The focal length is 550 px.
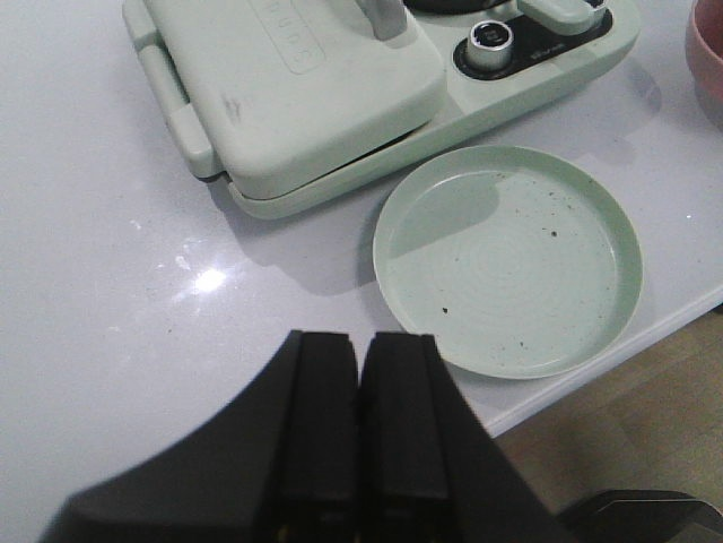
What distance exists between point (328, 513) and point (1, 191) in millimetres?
498

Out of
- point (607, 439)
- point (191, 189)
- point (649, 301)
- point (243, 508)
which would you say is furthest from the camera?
point (607, 439)

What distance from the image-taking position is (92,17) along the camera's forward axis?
0.565 meters

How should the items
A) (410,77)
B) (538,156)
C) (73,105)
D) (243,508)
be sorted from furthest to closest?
(73,105) → (538,156) → (410,77) → (243,508)

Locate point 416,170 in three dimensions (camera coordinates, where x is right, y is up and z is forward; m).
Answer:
(0.041, 0.058, 0.423)

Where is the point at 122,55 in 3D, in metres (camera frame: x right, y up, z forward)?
(-0.230, 0.182, 0.536)

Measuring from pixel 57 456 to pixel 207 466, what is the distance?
0.355 m

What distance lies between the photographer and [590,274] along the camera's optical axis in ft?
1.287

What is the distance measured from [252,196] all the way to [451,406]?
0.302 meters

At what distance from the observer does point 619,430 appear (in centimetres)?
107.1

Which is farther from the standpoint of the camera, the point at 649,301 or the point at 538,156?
the point at 538,156

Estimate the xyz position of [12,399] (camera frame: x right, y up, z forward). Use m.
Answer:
(-0.237, -0.104, 0.378)

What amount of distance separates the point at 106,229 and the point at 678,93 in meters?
0.484

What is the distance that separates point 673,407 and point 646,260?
0.848 m

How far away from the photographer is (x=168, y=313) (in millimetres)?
403

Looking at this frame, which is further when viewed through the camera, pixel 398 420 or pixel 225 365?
pixel 225 365

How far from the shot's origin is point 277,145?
354 mm

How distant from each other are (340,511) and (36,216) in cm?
46.3

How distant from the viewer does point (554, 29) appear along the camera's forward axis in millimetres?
389

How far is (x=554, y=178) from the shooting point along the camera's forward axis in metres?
0.428

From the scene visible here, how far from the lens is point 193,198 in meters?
0.451

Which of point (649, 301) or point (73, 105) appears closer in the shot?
point (649, 301)

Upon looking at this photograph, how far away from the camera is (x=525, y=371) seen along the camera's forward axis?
360 mm
